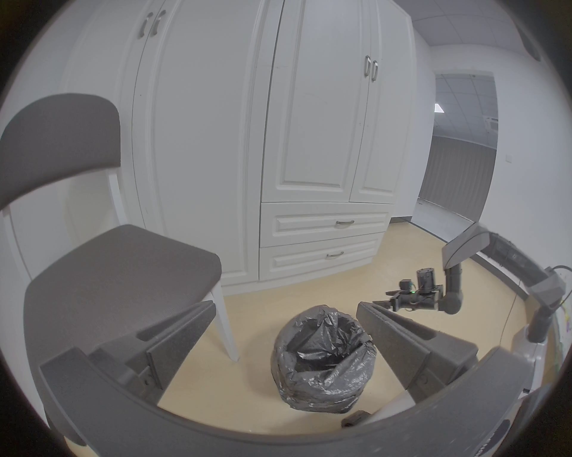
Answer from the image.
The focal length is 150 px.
Q: If you measured straight from the spot at (312, 166) to the spot at (293, 181) with a ruler, what would you get?
A: about 9.1 cm
Q: In the actual world, the spot at (245, 199) is how far from the spot at (257, 110)?
A: about 28.2 cm
Q: The spot at (240, 279) and the spot at (255, 329): which is further from the camera?
A: the spot at (240, 279)
Q: What is the range offset of the spot at (257, 110) behind the spot at (327, 361)?
A: about 5.7 cm
Q: At what distance from the camera does the spot at (312, 166) appear?
A: about 52.7 cm
Q: Can you estimate how far the spot at (240, 279) is from the spot at (255, 329)?
A: about 21.8 cm
Q: i need the depth for the spot at (245, 199)
A: about 49.7 cm
